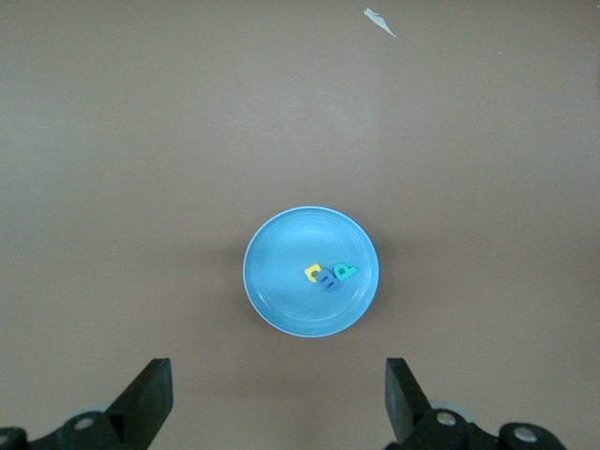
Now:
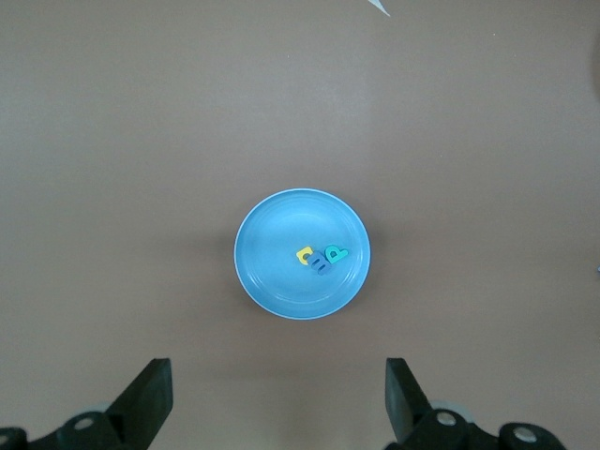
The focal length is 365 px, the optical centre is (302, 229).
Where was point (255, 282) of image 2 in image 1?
[263, 299]
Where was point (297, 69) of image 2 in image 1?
[305, 89]
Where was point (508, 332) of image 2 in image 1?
[521, 351]
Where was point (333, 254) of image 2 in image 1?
[341, 271]
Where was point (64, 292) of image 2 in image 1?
[76, 309]
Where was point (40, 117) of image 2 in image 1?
[57, 138]
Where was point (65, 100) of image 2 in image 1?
[80, 122]
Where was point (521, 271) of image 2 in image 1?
[533, 288]
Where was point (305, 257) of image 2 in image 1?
[313, 274]
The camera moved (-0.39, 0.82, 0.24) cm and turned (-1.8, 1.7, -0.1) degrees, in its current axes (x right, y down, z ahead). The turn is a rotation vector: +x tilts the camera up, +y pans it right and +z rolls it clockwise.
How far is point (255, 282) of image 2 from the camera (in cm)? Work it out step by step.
In image 1: (263, 299)
Lens distortion: small
With the camera's turn undone = (263, 299) rotated by (1.8, -1.7, 0.1) degrees = (252, 287)
Parallax in y = 287 − 282 = 5 px, too small to triangulate
Depth by eye ≈ 54.7 cm
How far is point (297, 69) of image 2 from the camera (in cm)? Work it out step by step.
In image 1: (305, 89)
Lens distortion: small
With the camera's turn undone = (305, 89) rotated by (1.8, -1.7, 0.1) degrees = (294, 76)
Parallax in y = 76 − 69 = 7 px, too small to triangulate
Depth by eye ≈ 50.3 cm
